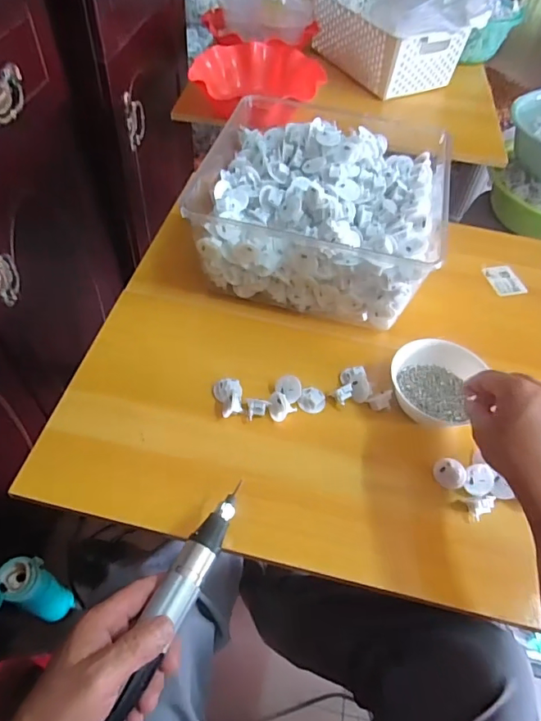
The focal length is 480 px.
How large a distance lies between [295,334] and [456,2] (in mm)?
722

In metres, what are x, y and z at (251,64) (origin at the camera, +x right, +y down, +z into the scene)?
(-0.035, -0.525, 0.871)

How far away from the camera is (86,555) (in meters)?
0.88

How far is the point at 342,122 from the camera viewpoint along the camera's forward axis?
0.72 m

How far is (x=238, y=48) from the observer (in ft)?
2.83

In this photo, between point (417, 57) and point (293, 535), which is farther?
point (417, 57)

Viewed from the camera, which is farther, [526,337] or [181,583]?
[526,337]

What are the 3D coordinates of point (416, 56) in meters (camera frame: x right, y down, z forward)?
(0.253, -0.528, 0.859)

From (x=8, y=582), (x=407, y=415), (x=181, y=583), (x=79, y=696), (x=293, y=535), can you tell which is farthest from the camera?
(x=8, y=582)

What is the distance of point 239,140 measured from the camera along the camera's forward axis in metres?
0.67

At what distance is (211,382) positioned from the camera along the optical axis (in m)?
0.58

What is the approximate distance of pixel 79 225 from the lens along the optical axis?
770mm

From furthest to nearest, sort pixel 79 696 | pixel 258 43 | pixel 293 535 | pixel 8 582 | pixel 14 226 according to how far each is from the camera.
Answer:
pixel 258 43 > pixel 8 582 > pixel 14 226 > pixel 293 535 > pixel 79 696

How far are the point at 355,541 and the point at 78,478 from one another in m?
0.29

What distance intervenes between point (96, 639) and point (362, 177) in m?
0.59

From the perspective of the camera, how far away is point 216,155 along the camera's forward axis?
0.64 metres

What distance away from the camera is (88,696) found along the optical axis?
0.31 metres

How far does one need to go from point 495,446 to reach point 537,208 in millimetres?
752

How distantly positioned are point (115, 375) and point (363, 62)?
2.492 feet

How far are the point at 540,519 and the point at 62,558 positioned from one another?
2.659 ft

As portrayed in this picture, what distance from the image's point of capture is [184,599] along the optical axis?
0.38 m

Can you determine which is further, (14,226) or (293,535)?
(14,226)

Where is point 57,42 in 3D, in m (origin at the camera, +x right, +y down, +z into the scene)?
(-0.265, -0.395, 0.606)
